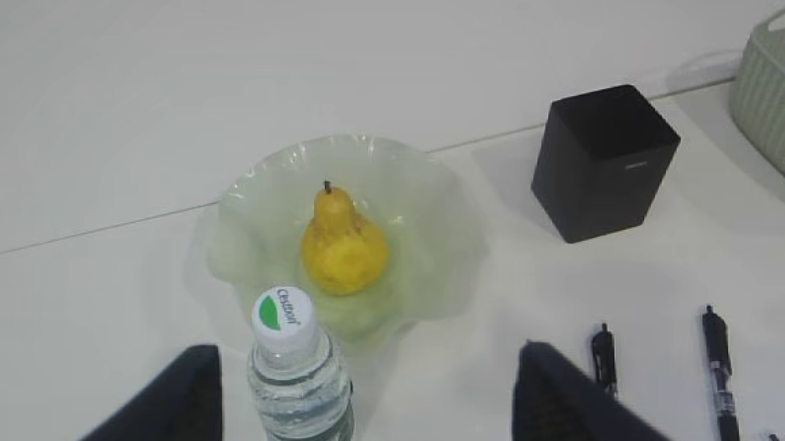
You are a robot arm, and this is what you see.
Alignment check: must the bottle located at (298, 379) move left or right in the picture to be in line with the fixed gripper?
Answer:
right
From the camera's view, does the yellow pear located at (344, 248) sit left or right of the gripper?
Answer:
left
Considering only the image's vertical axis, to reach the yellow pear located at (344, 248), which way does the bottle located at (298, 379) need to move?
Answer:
up
